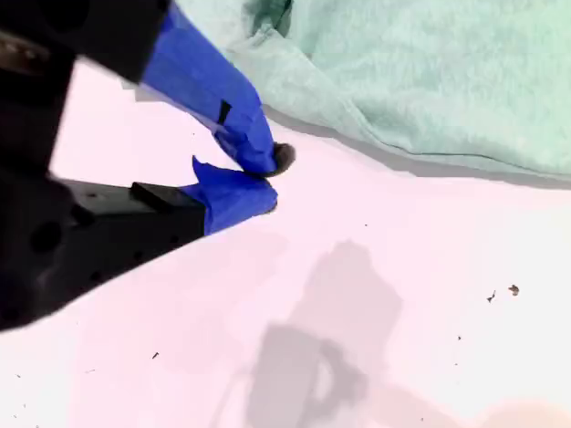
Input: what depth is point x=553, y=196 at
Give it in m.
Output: Around 0.122 meters.
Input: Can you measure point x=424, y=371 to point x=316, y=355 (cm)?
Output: Around 4.5 centimeters.
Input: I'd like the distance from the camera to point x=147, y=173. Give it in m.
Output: Around 0.206 meters.
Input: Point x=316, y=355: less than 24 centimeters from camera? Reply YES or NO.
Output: YES.
